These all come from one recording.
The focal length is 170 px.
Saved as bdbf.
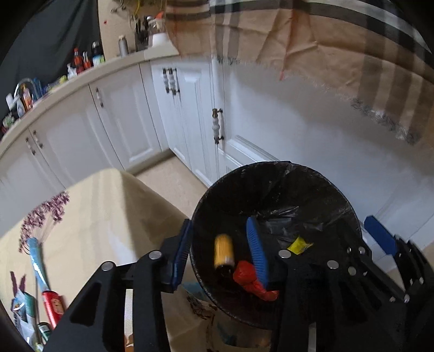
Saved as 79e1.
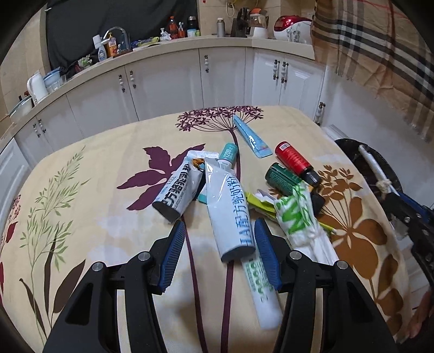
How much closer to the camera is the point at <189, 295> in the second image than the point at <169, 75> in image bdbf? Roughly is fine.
410mm

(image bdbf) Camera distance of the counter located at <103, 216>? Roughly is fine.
148mm

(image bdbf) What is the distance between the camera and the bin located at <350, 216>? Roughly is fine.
213mm

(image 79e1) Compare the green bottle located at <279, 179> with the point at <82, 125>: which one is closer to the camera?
The green bottle located at <279, 179>

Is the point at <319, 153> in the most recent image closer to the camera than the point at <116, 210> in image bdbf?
No

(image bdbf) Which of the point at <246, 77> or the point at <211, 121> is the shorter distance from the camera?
The point at <246, 77>

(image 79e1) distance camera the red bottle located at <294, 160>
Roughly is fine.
182mm

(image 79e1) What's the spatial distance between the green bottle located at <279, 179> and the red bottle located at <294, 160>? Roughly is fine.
40mm

